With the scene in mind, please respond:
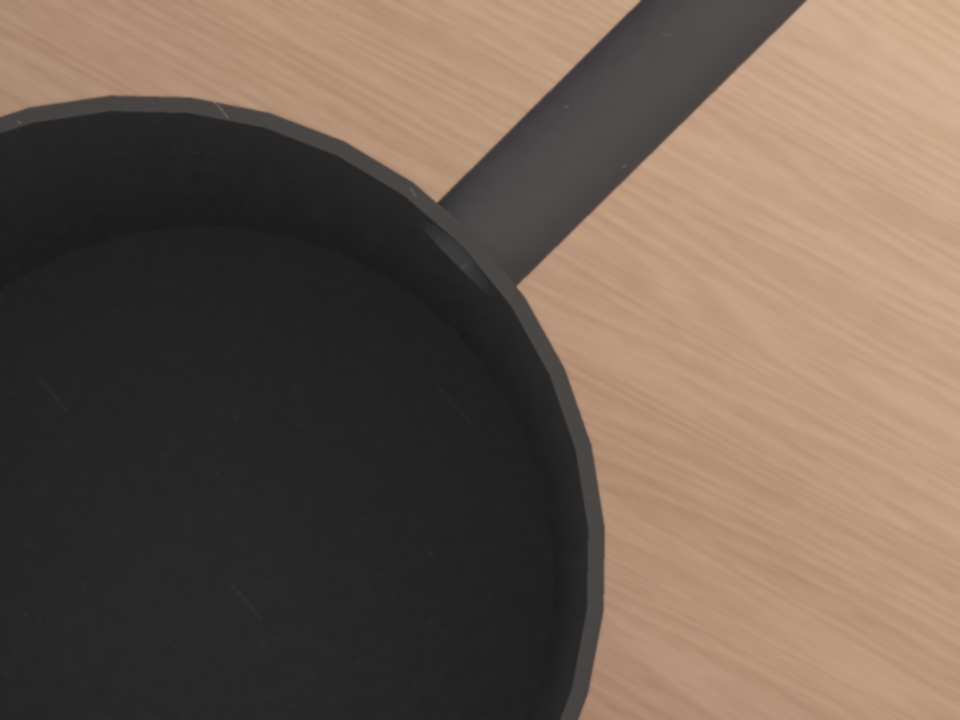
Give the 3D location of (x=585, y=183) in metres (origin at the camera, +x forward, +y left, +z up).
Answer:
(0.367, -0.019, 0.032)

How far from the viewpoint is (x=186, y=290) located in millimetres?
457

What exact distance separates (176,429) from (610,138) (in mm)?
139

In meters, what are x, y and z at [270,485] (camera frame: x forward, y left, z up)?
(0.451, 0.047, -0.028)

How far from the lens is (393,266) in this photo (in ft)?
1.44

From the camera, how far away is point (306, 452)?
45.2cm

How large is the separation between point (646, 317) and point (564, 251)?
0.079ft

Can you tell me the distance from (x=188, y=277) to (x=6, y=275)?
0.04m

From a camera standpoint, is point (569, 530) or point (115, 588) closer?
point (569, 530)

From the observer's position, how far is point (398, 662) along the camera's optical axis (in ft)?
1.46

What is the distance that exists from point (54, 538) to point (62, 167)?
0.09m

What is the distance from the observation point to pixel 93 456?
452 millimetres

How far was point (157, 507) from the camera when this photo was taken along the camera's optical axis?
1.477 feet

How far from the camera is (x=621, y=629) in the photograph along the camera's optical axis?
451 mm

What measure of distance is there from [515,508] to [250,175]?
0.324ft

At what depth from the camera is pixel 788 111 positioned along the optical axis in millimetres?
468

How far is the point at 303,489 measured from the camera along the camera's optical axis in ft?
1.48

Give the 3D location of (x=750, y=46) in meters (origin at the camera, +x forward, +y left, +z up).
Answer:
(0.367, -0.049, 0.057)

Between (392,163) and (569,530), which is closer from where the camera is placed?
(569,530)

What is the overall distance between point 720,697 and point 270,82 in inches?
6.87
